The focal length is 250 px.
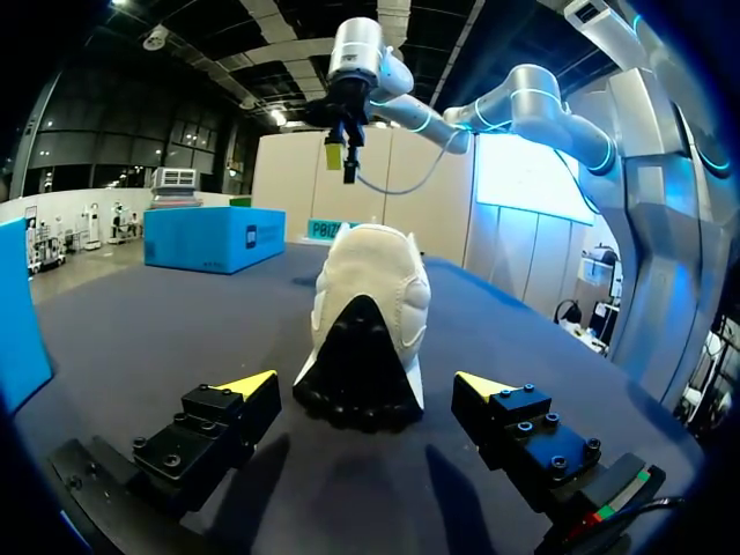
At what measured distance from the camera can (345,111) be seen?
1.018ft

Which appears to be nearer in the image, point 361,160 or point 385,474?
point 385,474

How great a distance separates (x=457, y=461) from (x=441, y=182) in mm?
2315

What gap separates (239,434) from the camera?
0.197ft

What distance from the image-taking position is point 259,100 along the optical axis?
14.528 ft

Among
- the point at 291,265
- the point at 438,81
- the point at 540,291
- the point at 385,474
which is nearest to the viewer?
the point at 385,474

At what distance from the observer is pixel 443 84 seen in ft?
12.752

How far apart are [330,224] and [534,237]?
6.620 feet

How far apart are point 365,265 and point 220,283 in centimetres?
37.1

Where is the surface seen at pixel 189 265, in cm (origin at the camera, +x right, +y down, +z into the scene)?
(-40.0, -4.0, 44.0)

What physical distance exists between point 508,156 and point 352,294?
2130 mm

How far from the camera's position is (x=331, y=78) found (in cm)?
31.8

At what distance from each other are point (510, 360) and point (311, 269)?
462mm

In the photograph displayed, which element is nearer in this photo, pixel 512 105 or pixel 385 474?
pixel 385 474

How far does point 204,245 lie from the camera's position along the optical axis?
42.9 cm

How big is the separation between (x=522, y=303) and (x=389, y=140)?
7.101ft

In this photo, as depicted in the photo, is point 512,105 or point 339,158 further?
point 512,105

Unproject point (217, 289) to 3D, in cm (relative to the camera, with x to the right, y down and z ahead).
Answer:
(-25.1, 1.1, 35.4)

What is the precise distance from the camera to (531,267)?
2.141m

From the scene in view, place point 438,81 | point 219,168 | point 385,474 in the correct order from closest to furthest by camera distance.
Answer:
point 385,474 → point 438,81 → point 219,168

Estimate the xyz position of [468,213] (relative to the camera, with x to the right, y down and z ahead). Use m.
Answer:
(0.940, -0.651, 2.080)

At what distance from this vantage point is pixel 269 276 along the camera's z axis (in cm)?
47.2

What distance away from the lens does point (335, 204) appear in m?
2.370
